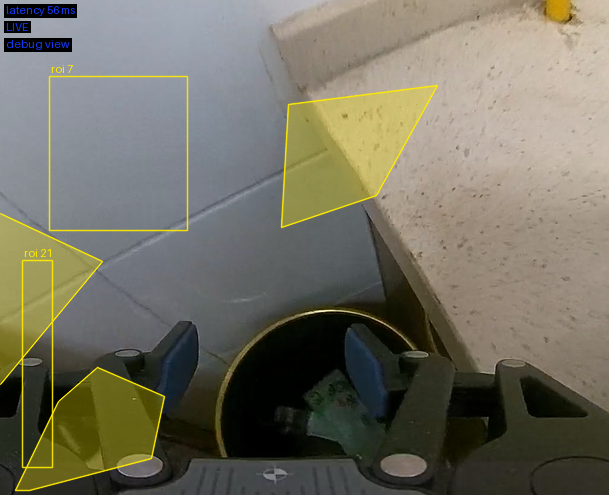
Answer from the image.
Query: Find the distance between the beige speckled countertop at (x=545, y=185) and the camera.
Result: 187 millimeters, roughly.
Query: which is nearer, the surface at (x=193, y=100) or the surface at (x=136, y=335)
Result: The surface at (x=193, y=100) is closest.
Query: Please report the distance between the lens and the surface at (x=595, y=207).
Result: I'd say 174 millimeters.
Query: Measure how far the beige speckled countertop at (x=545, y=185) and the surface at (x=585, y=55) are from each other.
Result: Roughly 112 millimeters in a straight line.
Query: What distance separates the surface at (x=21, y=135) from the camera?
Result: I'd say 223 millimeters.
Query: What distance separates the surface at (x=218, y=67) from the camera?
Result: The camera is 245 millimeters from the surface at (x=218, y=67).
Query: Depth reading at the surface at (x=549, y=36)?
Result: Roughly 232 millimeters.
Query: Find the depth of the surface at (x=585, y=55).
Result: The camera is 217 millimeters from the surface at (x=585, y=55).
